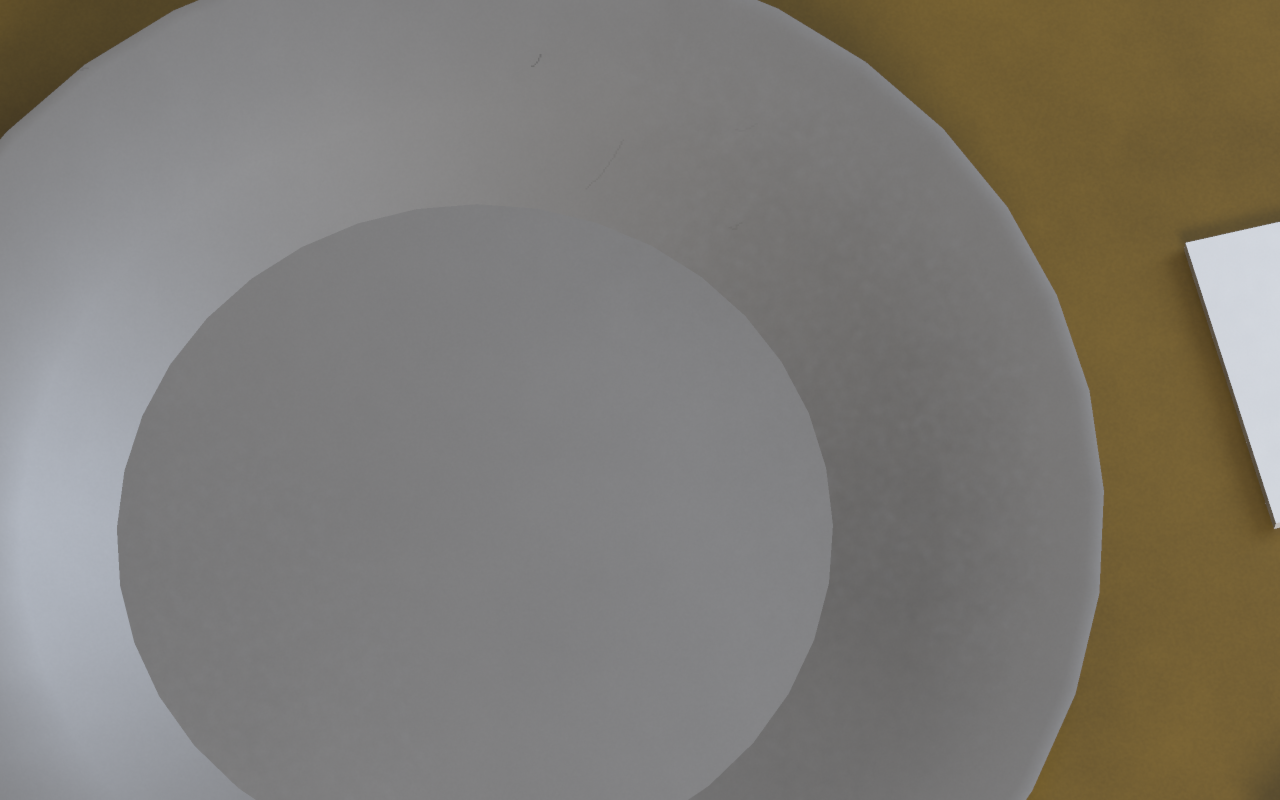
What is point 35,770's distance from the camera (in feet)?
3.155

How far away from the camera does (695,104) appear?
1.022m

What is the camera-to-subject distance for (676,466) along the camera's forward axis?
1000 millimetres

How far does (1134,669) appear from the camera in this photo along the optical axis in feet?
3.238

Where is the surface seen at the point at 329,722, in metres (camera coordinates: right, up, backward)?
(-0.062, -0.065, -0.977)

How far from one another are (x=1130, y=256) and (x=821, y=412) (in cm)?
7.6

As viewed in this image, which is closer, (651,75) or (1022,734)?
(1022,734)

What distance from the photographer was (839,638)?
983 millimetres

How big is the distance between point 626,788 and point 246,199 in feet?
0.494

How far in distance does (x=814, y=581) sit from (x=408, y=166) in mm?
125

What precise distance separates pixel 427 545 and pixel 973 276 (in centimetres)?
12.5

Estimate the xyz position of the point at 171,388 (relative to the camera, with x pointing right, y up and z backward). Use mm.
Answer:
(-97, 2, -1006)

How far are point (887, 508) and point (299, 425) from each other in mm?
122

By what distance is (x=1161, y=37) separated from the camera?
3.427ft

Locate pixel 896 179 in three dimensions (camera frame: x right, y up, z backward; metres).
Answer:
(0.053, 0.046, -1.011)

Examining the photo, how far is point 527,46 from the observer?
3.365 feet

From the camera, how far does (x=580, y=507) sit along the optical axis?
0.996 metres

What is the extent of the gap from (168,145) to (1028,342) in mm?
184

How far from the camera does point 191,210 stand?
1015 millimetres
